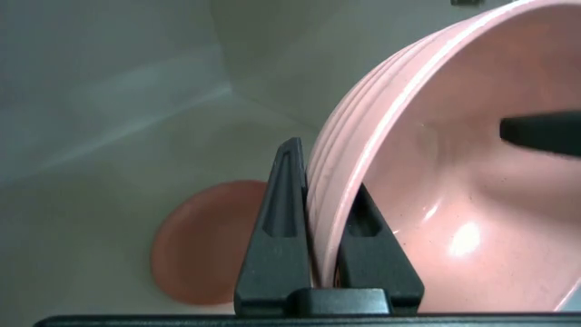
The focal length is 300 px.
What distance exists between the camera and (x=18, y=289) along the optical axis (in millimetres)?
316

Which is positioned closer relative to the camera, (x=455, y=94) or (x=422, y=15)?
(x=455, y=94)

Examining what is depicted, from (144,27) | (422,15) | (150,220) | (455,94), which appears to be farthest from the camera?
(144,27)

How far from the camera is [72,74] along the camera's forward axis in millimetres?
445

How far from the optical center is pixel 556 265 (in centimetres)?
14.7

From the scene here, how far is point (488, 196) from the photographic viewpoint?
16.2cm

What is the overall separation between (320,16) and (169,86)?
0.324 m

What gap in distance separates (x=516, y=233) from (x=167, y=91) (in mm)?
560

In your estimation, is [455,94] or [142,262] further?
[142,262]

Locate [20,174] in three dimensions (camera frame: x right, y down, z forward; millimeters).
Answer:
(-412, 6, 451)

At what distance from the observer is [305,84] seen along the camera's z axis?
44.7cm

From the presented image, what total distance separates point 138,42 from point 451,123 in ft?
1.655

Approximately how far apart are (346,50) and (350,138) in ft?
1.047

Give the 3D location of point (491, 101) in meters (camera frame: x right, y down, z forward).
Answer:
(0.097, -0.033, 0.142)

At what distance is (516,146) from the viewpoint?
0.472 feet

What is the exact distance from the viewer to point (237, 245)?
335 millimetres

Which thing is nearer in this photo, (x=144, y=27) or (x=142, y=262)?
(x=142, y=262)

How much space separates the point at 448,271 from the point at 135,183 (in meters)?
0.412

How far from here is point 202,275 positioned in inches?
12.02

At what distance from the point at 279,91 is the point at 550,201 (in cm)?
41.4

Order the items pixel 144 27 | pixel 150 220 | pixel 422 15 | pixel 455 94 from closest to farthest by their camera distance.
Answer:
pixel 455 94
pixel 422 15
pixel 150 220
pixel 144 27

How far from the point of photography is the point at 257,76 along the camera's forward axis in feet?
1.764

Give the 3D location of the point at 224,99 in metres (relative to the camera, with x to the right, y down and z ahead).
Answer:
(-0.133, -0.143, 0.601)
